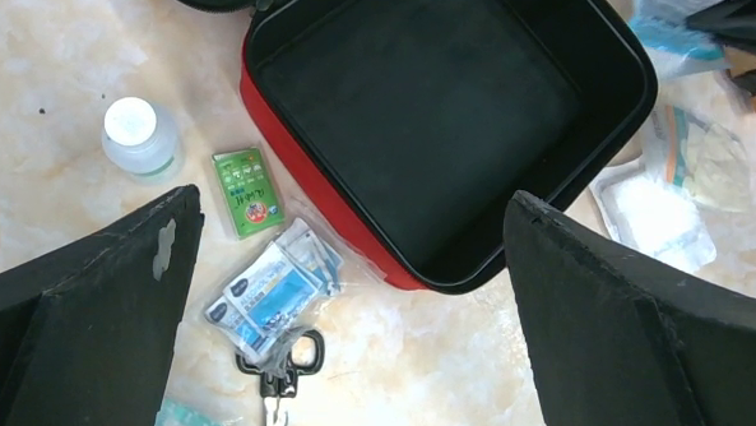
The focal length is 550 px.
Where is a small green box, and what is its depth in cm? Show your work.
Pixel: (256, 211)
Opposite edges: (233, 152), (262, 228)
Size in pixels = √((262 - 233)² + (228 - 152)²) = 81 px
True size ≈ 5.9 cm
Depth = focal length × true size / size in pixels = 550 × 5.9 / 81 = 40.1 cm
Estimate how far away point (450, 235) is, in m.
0.43
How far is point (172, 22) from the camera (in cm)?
43.2
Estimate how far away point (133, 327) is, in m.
0.10
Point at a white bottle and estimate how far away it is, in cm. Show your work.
Pixel: (140, 139)
Opposite edges: (102, 139), (177, 139)
Size in pixels = 177 - 102 = 75 px
True size ≈ 4.5 cm
Depth = focal length × true size / size in pixels = 550 × 4.5 / 75 = 33.0 cm
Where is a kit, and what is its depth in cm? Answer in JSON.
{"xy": [448, 83], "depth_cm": 45.9}
